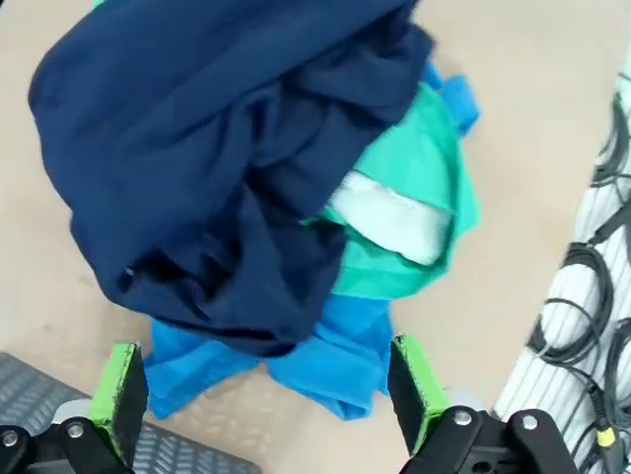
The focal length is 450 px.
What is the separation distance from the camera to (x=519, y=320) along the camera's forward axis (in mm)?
419

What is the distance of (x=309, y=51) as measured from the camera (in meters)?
0.193

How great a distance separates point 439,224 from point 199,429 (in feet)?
0.894

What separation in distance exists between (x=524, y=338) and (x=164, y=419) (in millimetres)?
357

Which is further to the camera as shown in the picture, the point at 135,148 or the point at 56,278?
the point at 56,278

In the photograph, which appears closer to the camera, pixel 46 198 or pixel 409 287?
pixel 409 287

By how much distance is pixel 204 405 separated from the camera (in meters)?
0.373

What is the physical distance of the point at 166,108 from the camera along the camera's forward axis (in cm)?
19.6

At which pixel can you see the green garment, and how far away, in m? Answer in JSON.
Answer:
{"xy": [425, 176], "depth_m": 0.278}

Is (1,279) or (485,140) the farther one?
(485,140)

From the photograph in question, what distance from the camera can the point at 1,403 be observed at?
26.4 centimetres

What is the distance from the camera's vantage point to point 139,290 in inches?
8.65

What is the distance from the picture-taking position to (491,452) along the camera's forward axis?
0.092 metres

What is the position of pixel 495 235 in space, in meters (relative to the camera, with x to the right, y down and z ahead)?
(0.169, 0.000, 0.403)

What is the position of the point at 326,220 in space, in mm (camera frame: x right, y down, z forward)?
(7, -9, 265)

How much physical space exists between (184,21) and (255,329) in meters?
0.159

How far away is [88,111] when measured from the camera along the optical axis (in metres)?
0.207

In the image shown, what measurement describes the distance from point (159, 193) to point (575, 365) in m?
0.663
